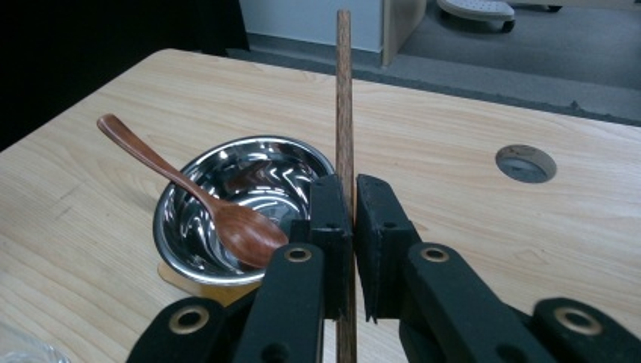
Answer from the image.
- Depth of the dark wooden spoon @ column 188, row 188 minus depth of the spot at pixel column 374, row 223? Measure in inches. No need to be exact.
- 7 in
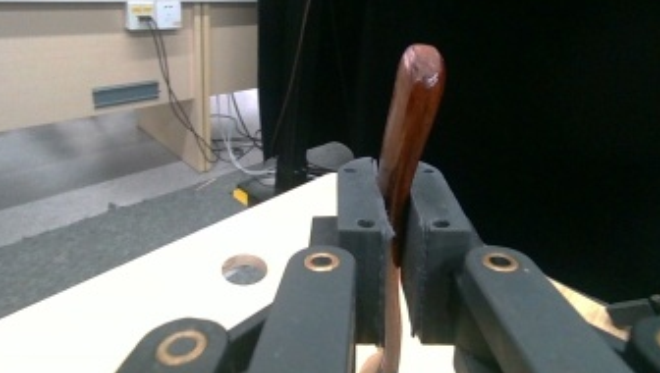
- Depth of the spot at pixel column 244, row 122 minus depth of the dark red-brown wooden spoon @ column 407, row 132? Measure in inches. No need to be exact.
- 71 in
